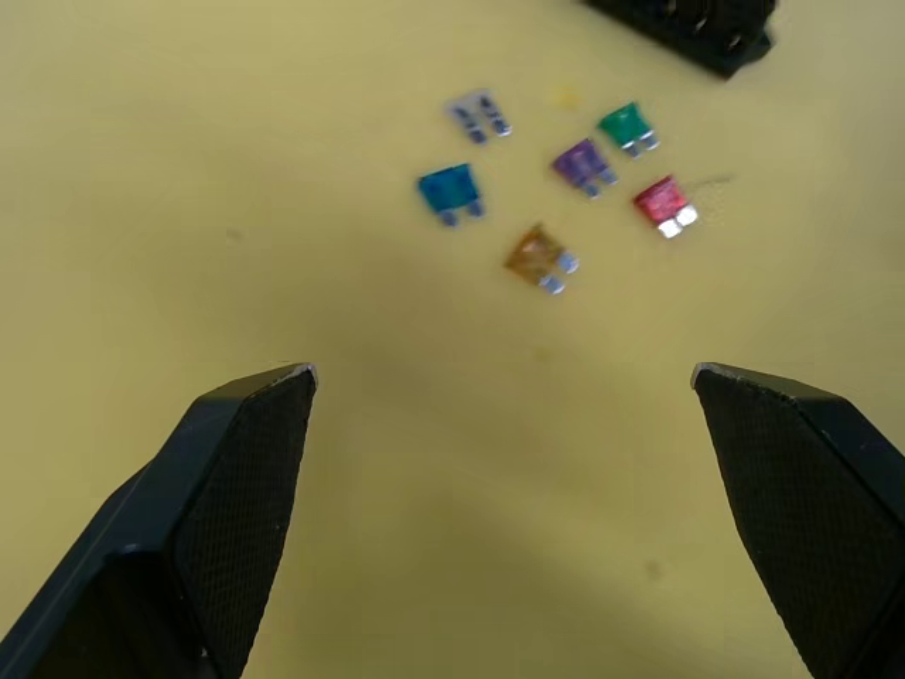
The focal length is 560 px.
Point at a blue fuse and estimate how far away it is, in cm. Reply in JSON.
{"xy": [447, 190], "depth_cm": 18.5}
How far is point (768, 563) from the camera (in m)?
0.080
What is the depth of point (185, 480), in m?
0.061
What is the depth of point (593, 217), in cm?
19.5
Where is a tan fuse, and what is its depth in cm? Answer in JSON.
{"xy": [539, 258], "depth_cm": 18.4}
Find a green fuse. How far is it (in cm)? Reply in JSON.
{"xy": [627, 128], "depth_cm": 20.9}
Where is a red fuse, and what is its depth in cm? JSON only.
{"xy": [665, 204], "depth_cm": 19.8}
